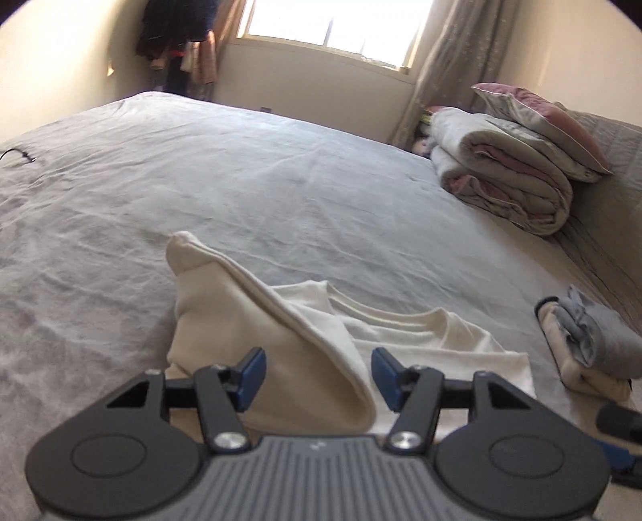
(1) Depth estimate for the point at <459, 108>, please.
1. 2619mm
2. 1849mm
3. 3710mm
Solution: 2
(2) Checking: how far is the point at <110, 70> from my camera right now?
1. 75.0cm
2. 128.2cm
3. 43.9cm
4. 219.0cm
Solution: 2
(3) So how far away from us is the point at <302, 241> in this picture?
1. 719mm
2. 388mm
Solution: 2
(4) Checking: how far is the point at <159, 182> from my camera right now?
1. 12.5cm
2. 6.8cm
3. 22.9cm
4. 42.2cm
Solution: 4
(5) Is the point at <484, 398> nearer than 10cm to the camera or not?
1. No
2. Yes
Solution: 2
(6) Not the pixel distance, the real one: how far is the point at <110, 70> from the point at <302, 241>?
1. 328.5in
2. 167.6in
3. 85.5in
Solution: 3
